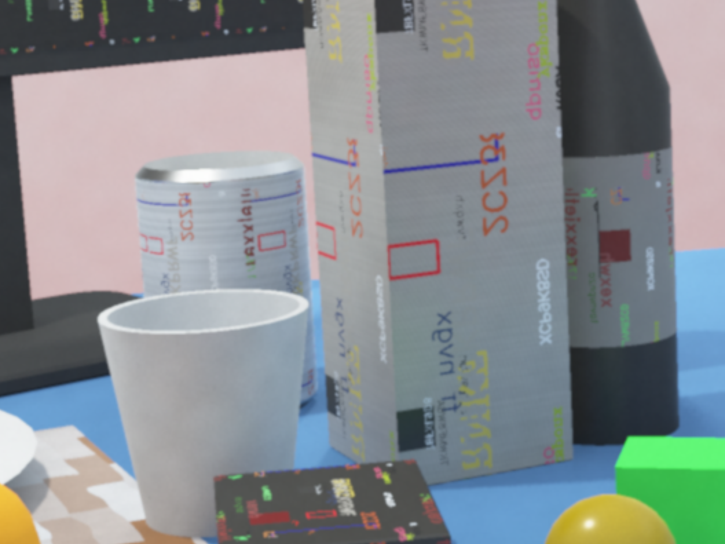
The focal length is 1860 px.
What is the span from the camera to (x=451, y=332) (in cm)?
69.1

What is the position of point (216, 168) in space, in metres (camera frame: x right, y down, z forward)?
(-0.062, -0.044, 0.788)

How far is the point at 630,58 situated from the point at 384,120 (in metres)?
0.11

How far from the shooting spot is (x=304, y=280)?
2.672 feet

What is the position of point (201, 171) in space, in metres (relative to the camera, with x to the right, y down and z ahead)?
(-0.068, -0.042, 0.785)

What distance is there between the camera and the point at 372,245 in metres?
0.69

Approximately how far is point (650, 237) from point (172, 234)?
203mm

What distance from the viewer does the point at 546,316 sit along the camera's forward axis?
2.316ft

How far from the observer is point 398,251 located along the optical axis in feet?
2.23

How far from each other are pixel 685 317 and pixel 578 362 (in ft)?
0.80

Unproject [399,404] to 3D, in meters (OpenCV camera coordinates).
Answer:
(0.014, 0.049, 0.687)

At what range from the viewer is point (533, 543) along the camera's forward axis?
627 mm

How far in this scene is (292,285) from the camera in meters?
0.81

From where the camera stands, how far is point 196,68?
2957mm

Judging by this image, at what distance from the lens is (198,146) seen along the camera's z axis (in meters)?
2.98
